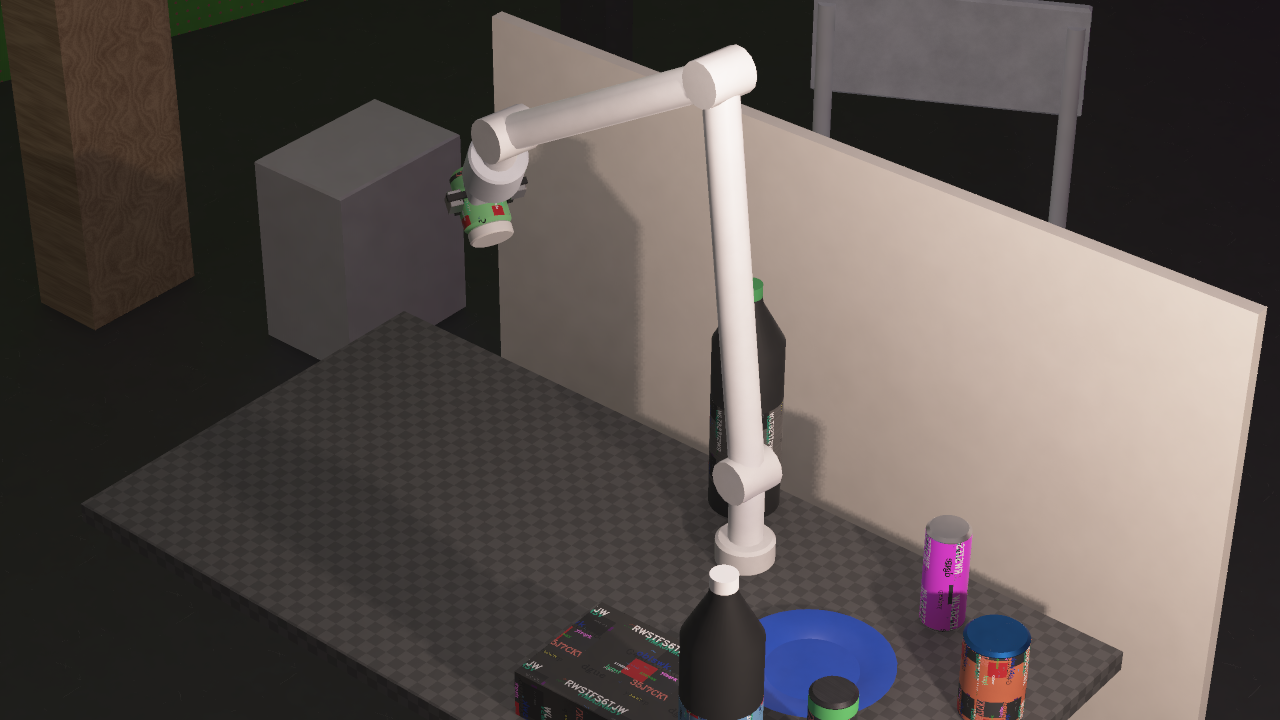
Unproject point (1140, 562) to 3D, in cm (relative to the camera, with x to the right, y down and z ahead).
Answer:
(60.7, 24.6, 339.8)

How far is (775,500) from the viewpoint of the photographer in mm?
3408

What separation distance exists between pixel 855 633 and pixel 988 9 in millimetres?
1361

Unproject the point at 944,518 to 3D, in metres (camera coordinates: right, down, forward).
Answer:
(0.346, 0.180, 3.180)

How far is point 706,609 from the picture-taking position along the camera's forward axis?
2815 millimetres

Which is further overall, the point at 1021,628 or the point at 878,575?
the point at 878,575

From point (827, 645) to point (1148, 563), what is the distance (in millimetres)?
453

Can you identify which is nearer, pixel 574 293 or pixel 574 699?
pixel 574 699

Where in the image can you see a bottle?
[722,655]

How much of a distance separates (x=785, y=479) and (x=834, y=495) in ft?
0.267

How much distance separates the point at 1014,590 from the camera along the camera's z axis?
355.8 centimetres

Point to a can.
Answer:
(993,669)

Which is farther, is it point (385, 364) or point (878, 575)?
point (385, 364)

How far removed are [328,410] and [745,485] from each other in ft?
2.098

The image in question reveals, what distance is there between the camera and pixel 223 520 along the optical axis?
3.394m

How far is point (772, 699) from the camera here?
10.183ft

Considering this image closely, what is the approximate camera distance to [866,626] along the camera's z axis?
320.8cm

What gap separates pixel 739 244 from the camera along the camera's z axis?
310.5 centimetres

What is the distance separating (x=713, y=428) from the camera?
3354 millimetres
